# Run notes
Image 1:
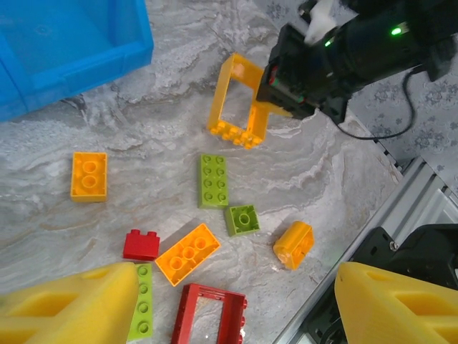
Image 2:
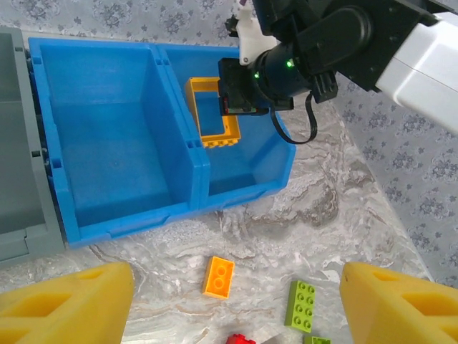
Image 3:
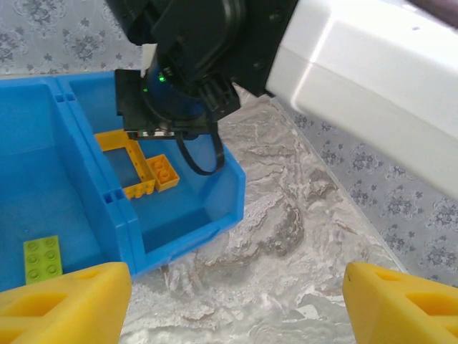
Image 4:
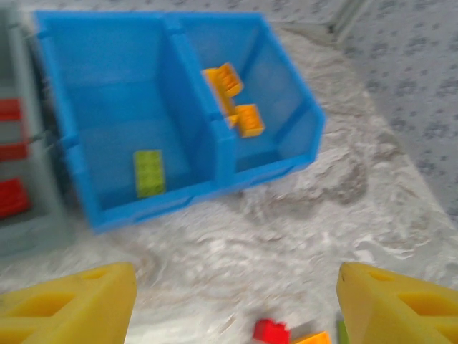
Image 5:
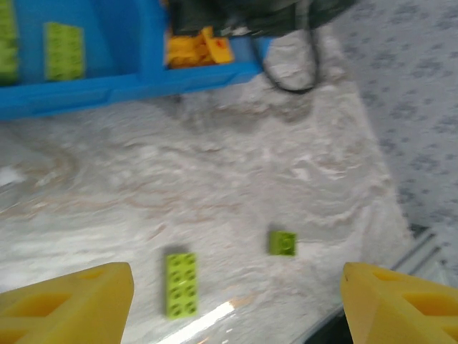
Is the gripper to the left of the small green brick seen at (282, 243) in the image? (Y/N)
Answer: Y.
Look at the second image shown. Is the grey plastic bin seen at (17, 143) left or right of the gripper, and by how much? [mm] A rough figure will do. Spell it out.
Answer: Two hundred eighty-eight millimetres to the left.
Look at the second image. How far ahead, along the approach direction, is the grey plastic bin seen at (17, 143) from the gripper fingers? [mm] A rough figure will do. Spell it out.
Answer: Two hundred seventy-five millimetres.
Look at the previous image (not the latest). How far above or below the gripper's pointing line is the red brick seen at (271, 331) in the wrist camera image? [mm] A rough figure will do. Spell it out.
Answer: Two hundred twenty-one millimetres down.
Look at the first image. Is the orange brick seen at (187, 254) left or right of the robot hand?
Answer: Left.
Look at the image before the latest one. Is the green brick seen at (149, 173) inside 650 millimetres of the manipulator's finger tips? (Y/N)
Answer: Y.
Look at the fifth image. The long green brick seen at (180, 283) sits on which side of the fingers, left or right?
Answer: Left.
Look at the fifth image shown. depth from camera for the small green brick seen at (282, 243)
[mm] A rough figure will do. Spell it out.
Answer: Three hundred sixty-eight millimetres.
